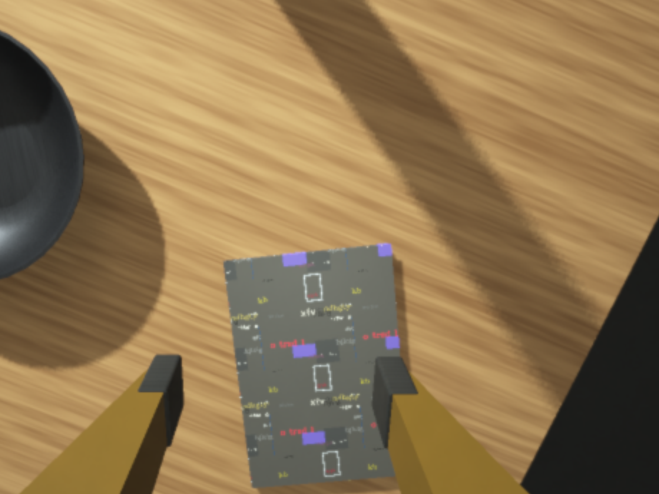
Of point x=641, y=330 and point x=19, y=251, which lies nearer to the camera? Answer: point x=19, y=251
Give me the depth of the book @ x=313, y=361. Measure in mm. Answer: 429
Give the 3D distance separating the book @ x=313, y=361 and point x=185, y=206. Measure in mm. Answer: 169
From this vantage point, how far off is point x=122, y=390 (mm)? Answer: 432
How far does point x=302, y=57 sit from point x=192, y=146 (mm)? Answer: 114
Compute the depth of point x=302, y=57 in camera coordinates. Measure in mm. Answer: 415
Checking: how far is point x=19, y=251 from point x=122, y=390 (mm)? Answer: 146
